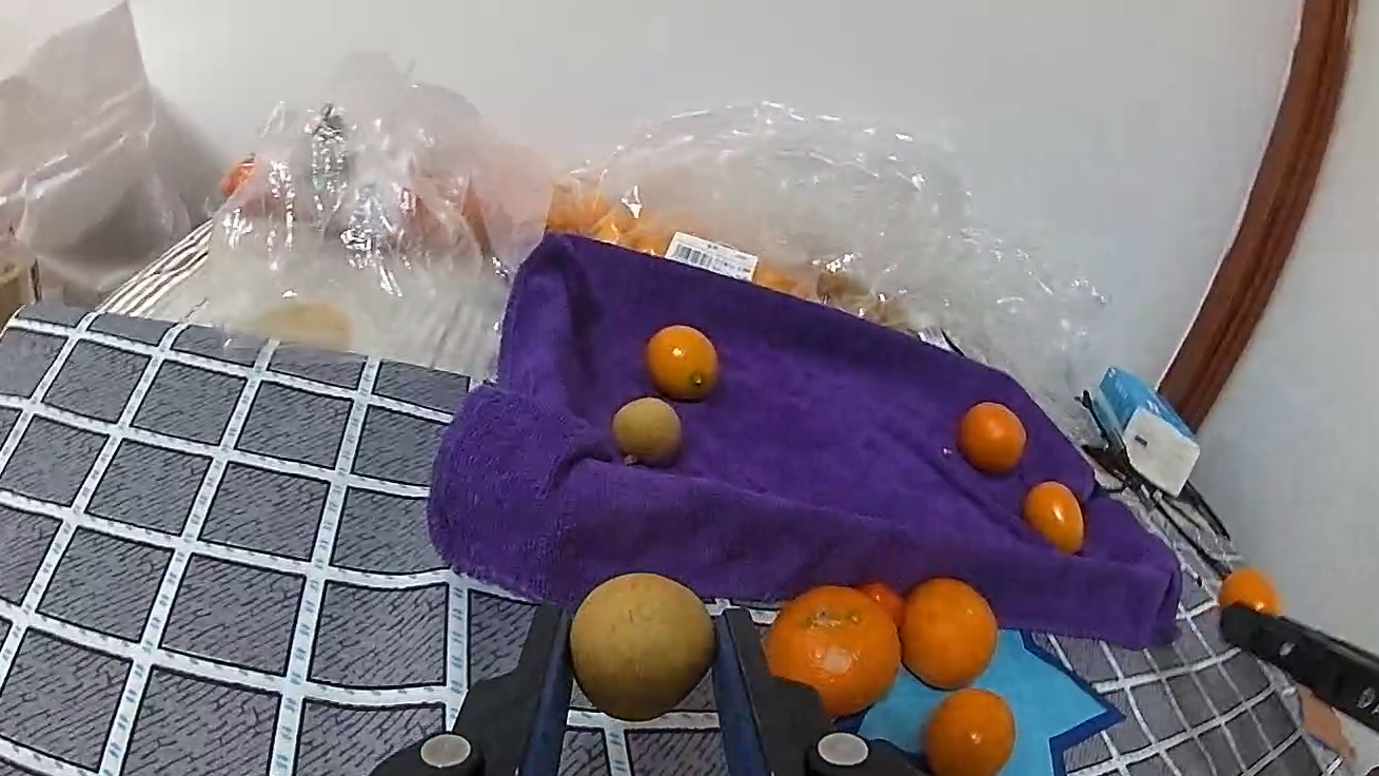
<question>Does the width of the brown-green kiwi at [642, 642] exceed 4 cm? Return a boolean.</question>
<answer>false</answer>
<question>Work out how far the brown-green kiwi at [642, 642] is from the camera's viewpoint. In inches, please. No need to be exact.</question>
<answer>about 4 in</answer>
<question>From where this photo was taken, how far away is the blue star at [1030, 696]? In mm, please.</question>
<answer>about 211 mm</answer>
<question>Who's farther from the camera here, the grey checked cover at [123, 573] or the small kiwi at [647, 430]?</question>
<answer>the small kiwi</answer>
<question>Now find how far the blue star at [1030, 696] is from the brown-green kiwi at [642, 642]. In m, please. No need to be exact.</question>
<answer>about 0.20 m</answer>
